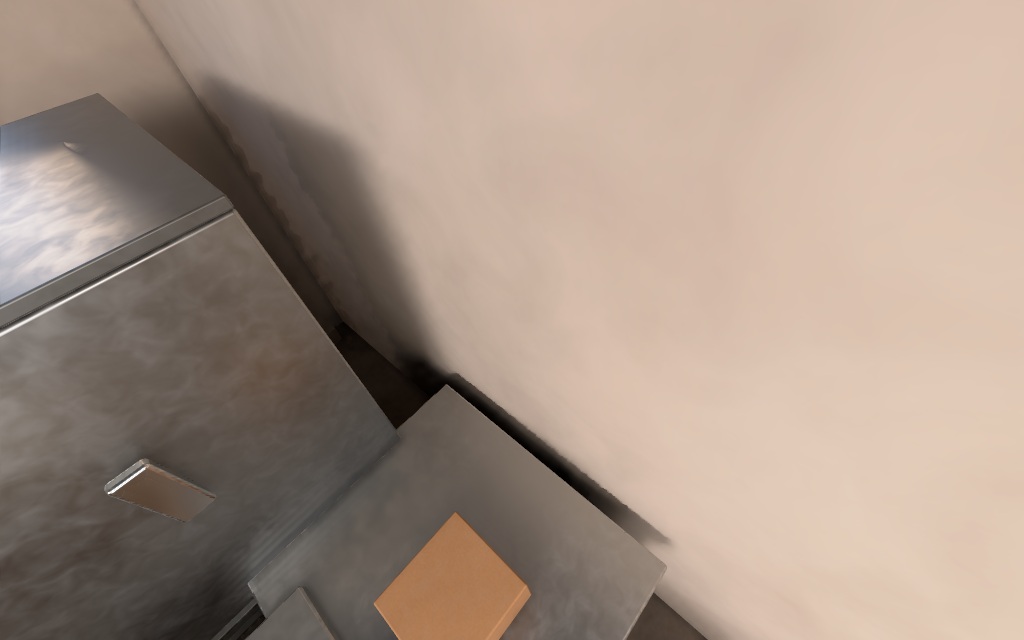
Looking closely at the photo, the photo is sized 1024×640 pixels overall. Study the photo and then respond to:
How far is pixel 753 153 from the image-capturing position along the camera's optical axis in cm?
42.7

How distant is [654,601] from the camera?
1814mm

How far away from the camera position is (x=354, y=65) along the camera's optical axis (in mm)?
833

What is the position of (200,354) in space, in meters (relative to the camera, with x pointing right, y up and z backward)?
(-0.644, -0.071, -0.842)

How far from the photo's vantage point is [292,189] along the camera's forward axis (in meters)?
1.746

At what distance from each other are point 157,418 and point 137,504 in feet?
0.582

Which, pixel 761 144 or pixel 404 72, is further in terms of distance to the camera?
pixel 404 72

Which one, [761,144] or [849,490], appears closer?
[761,144]

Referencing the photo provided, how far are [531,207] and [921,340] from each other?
54.6 centimetres

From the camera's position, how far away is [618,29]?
442mm

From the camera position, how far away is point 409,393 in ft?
8.637

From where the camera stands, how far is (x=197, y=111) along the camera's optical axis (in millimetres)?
1891

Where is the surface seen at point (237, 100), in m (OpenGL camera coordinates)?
(-1.010, 0.808, -1.498)

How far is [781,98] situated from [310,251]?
93.80 inches

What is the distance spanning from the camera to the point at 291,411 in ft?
3.576

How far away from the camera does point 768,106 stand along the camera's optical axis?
1.287 feet

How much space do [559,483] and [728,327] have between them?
972mm

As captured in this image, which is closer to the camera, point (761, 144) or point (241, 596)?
point (761, 144)

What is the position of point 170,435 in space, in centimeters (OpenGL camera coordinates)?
(-73.4, -24.8, -87.5)

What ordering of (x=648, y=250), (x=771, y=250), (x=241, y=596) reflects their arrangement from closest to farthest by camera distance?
(x=771, y=250) → (x=648, y=250) → (x=241, y=596)

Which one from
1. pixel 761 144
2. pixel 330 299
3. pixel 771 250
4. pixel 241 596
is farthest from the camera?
pixel 330 299

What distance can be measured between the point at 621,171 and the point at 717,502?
0.799 meters

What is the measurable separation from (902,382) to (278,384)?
1176 mm
